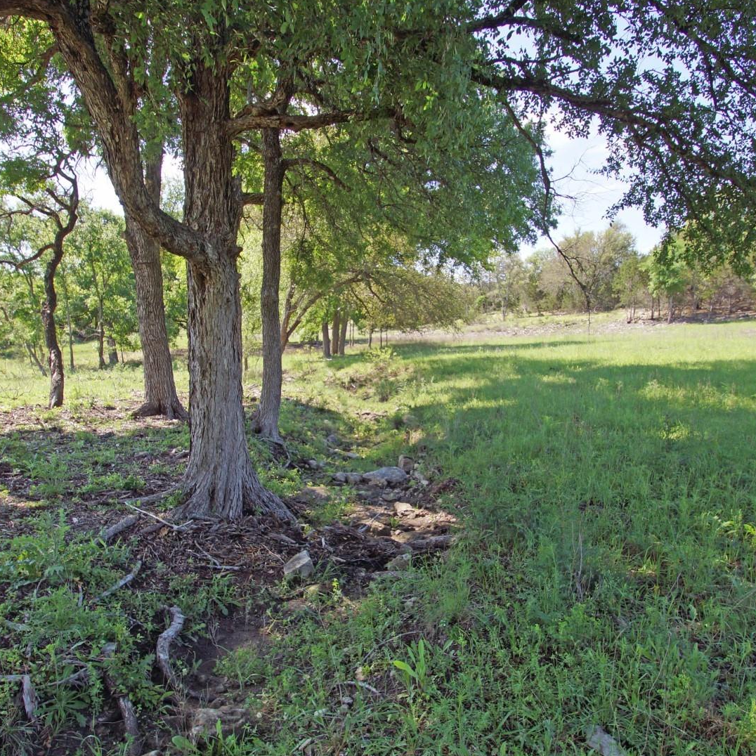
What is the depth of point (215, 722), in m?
2.527
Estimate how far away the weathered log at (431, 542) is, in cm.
463.8
